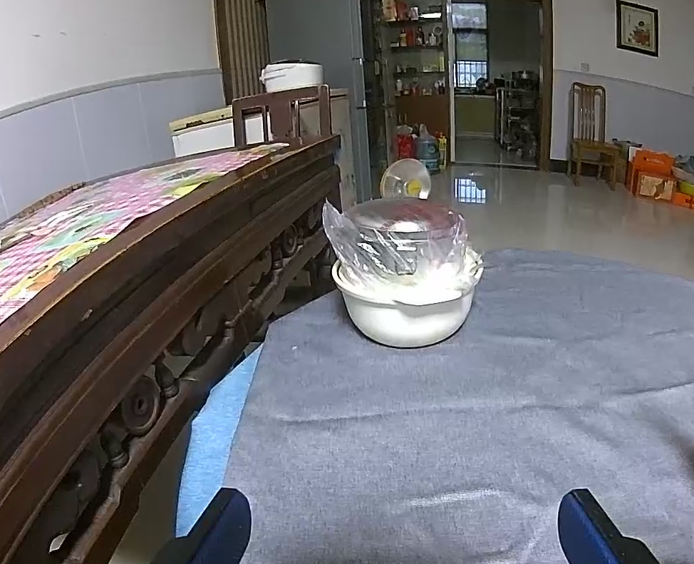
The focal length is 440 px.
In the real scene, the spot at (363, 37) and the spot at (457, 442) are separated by 290.7 centimetres, point to point.
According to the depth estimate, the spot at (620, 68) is 357.9 centimetres from the camera.
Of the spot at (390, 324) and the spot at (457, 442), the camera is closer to the spot at (457, 442).
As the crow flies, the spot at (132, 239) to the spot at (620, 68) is 491.8 centimetres.
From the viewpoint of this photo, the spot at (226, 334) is 57.3 centimetres away.
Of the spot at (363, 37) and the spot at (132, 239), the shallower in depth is the spot at (132, 239).
